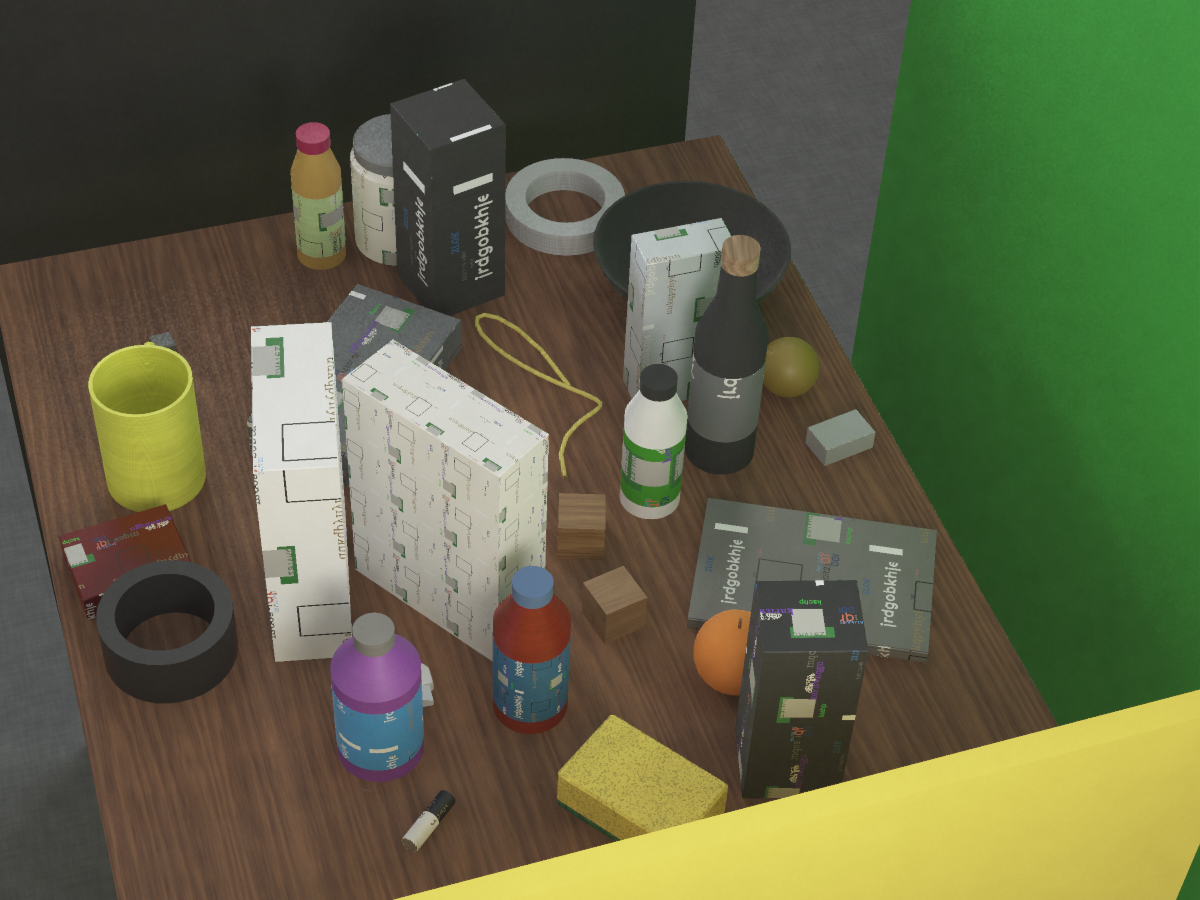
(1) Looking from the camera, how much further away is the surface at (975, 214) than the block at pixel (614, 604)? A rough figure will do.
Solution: Taking the block at pixel (614, 604) as the reference, the surface at (975, 214) is farther away by 0.4 meters.
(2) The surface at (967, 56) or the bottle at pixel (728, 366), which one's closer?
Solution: Measured from the camera, the closer of the bottle at pixel (728, 366) and the surface at (967, 56) is the bottle at pixel (728, 366).
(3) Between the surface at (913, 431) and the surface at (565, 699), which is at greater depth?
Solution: For the surface at (913, 431) versus the surface at (565, 699), the deeper object is the surface at (913, 431).
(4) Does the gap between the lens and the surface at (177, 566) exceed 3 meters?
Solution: no
